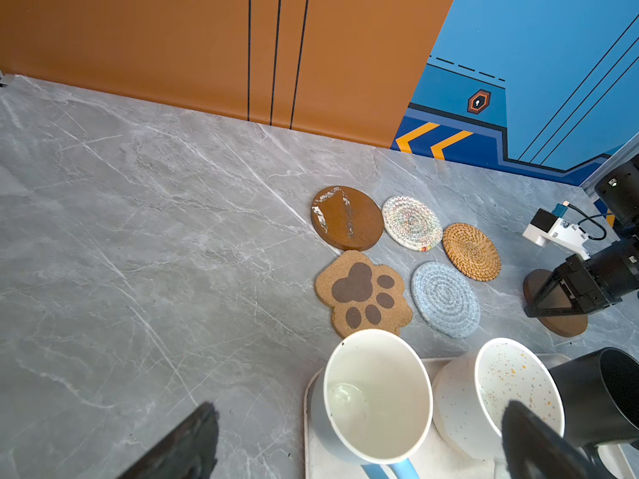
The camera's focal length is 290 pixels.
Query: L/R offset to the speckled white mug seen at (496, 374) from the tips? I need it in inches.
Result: Right by 5.9 in.
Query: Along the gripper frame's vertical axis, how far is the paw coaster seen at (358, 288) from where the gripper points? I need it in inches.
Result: Down by 4.5 in.
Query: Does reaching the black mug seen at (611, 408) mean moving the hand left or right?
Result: Right.
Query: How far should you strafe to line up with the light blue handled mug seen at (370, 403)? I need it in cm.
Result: Right by 1.1 cm.
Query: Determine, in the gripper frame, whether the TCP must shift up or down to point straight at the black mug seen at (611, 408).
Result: Down.
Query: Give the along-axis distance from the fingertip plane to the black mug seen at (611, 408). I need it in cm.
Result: 12.2 cm.
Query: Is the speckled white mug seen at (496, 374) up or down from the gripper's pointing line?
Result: Down.
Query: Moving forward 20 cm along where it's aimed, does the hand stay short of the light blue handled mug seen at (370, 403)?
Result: No.
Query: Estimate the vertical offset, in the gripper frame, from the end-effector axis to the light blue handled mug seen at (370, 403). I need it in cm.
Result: Down by 16.9 cm.
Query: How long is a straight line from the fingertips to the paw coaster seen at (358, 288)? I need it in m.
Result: 0.273 m.
